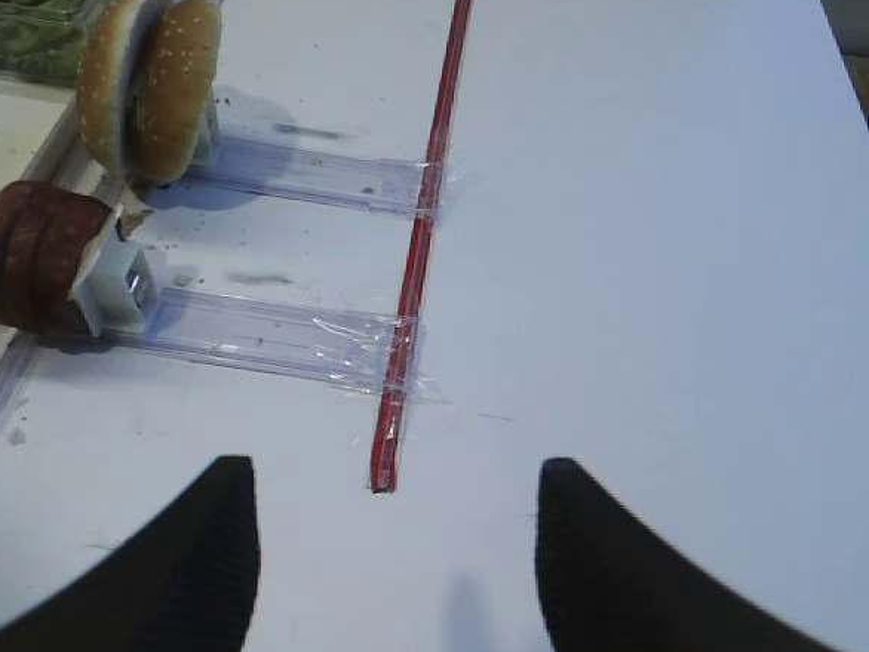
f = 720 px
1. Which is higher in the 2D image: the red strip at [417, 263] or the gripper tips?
The red strip at [417, 263]
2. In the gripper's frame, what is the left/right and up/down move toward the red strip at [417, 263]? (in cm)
Right by 1.2 cm, down by 3.8 cm
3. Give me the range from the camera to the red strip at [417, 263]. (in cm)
37.0 cm
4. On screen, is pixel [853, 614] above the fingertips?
No
